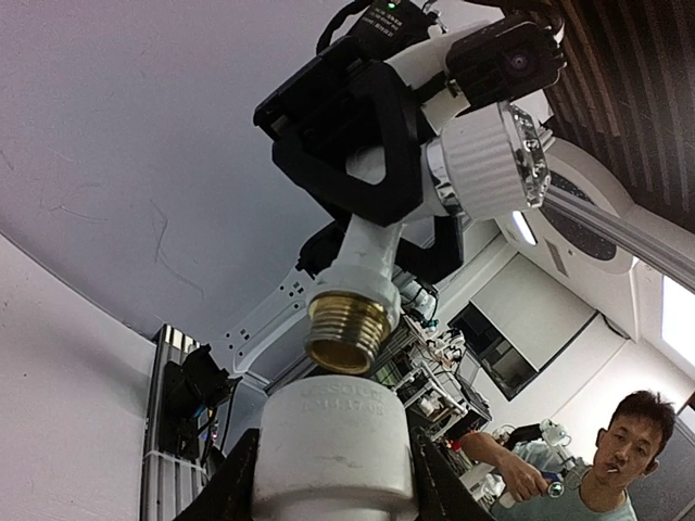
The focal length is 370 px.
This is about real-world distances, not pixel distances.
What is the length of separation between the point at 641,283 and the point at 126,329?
421.2 centimetres

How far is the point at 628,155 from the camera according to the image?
73.57 inches

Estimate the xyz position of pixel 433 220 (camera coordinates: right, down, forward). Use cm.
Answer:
(3.5, -1.2, 13.1)

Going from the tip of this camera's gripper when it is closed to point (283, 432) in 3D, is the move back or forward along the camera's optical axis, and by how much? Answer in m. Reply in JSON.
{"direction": "back", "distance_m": 0.020}

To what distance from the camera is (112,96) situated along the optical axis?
1.574ft

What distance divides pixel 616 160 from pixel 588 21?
1.103 metres

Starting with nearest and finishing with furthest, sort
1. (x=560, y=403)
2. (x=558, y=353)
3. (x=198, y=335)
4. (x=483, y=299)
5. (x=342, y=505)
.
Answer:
(x=342, y=505) < (x=198, y=335) < (x=560, y=403) < (x=558, y=353) < (x=483, y=299)

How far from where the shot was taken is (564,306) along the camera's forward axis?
4.534m

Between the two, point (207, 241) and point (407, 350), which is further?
point (407, 350)

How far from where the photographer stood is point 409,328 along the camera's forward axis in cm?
293.0

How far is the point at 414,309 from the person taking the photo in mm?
2087

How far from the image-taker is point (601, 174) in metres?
2.220

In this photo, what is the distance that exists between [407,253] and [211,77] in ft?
1.715

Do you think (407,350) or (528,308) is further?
(528,308)

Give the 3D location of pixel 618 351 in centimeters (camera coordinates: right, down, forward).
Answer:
(358.8, 124.2, 368.5)

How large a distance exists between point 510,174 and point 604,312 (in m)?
5.255

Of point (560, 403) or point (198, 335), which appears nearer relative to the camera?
point (198, 335)

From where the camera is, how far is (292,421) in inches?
2.97

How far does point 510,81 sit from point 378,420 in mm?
157

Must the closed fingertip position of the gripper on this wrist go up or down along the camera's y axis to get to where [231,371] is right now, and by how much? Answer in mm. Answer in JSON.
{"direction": "down", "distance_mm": 122}

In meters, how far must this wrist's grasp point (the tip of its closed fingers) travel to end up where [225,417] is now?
0.643

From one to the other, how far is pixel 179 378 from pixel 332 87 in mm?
600

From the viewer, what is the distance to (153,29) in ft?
1.487

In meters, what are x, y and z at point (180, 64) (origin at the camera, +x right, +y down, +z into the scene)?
(-0.246, -0.297, 0.493)

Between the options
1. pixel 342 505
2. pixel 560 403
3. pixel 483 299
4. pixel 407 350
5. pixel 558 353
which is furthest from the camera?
pixel 483 299

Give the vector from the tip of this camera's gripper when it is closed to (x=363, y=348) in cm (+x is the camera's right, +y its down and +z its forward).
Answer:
(0.6, -2.6, 0.3)

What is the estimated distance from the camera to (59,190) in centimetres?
51.1
